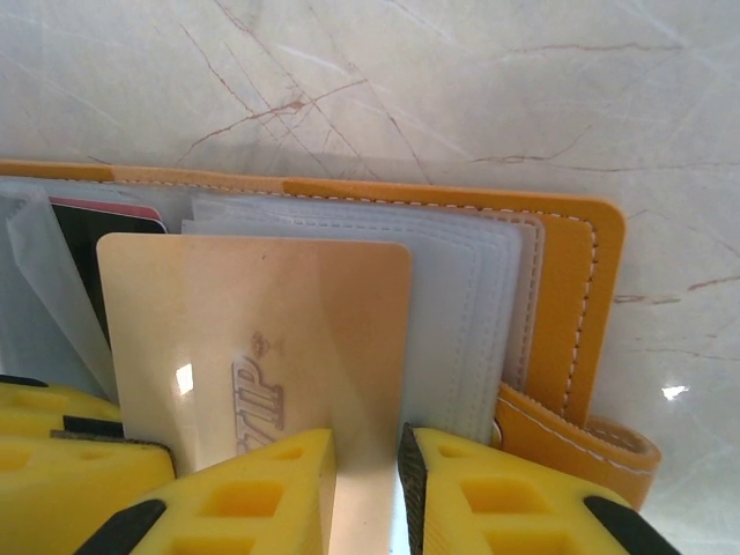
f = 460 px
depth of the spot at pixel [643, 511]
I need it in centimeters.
Depth: 8.8 cm.
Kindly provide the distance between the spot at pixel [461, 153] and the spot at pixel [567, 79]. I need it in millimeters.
The distance is about 20 mm.
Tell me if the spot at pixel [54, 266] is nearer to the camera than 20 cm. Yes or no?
yes
